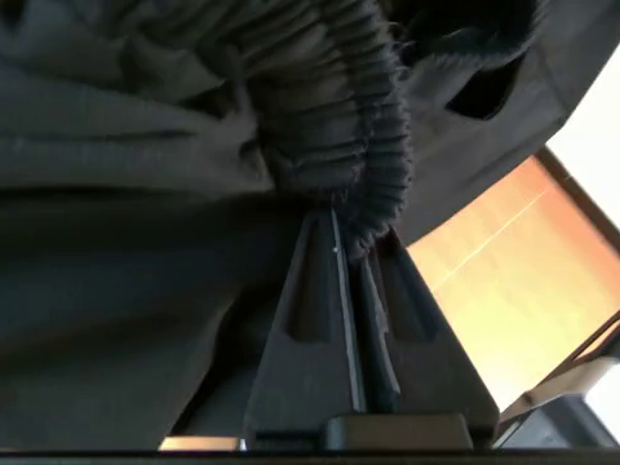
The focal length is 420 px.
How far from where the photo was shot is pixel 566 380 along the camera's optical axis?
15.58 inches

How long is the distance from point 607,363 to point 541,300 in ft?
3.671

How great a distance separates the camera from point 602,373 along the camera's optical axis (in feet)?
1.264

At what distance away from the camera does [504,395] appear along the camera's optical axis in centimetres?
127.7

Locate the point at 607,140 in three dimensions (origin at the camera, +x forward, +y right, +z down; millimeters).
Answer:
(1245, 894, -278)

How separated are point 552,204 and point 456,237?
1.331 feet

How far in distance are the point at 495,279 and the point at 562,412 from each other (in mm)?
1058

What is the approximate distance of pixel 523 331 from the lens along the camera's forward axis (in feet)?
4.427

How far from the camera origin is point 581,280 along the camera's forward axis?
1.424 meters

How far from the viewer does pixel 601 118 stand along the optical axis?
48.27 inches

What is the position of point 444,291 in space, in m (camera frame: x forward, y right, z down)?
(1.341, 0.431, 0.187)

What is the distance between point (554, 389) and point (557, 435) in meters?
0.043

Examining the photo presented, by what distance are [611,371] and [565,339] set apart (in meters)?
1.139

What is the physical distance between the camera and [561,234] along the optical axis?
4.804ft

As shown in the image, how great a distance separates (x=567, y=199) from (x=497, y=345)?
61.0 cm

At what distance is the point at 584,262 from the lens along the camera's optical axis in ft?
4.742

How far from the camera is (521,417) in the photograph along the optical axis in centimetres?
39.8

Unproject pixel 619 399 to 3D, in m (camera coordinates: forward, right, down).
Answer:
(0.380, 0.284, 0.154)
